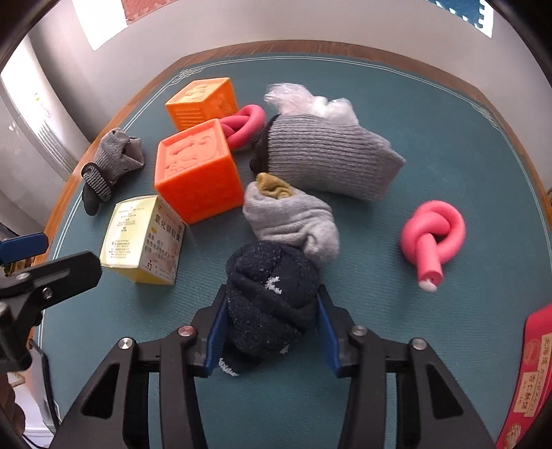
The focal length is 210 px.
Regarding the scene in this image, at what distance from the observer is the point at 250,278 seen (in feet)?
0.33

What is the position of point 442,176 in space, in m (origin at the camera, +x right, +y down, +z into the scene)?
(0.172, -0.059, 0.155)

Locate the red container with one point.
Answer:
[531, 372]

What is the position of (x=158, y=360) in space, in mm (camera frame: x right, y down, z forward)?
(-43, 48, 62)

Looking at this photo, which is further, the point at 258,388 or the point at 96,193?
the point at 96,193

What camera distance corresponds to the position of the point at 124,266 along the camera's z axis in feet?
0.35

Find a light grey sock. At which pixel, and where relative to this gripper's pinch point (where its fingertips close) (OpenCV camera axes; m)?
[293,217], offset (0.011, -0.046, -0.013)

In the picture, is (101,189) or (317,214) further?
(101,189)

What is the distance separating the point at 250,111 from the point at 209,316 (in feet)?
0.60

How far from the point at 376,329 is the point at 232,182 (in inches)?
5.38

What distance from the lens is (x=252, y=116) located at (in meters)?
0.17

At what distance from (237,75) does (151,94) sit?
20.1 cm

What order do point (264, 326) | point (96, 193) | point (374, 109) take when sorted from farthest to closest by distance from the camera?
point (374, 109) > point (96, 193) > point (264, 326)

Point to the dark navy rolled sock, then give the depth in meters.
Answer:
[273, 296], 0.093 meters

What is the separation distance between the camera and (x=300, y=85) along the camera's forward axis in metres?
0.15

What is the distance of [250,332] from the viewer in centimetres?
9.2

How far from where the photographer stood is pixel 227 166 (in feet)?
0.41

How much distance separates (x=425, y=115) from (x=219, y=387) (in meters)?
0.37

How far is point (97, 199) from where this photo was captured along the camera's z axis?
0.567 feet

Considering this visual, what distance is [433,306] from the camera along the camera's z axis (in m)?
0.11

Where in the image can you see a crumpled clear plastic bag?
(310,102)

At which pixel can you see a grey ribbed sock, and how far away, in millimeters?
(327, 158), 124 millimeters
